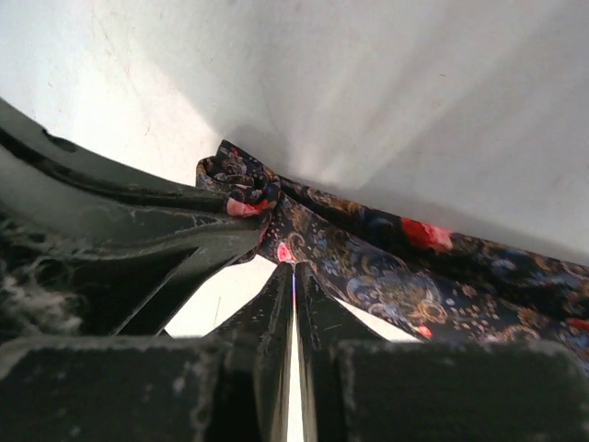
The depth of the spot at x=379, y=65 is 0.128 m.
Seen from the camera, the spot at x=334, y=89 lies at a depth of 0.140 m.
From where the picture was taken, the spot at x=335, y=172 is about 0.153 m away.
The 3D distance between the spot at x=379, y=65 and the spot at x=352, y=104 comes to 0.016 m.
The segment joining the spot at x=380, y=162 and the spot at x=335, y=172 has a length of 0.019 m.
From the viewpoint of this photo, the spot at x=136, y=131 is 0.209 m away.
In this image, the depth of the spot at x=361, y=113 is roughly 0.138 m.
The direct distance between the spot at x=334, y=89 and the spot at x=136, y=131 works out to 0.119 m.
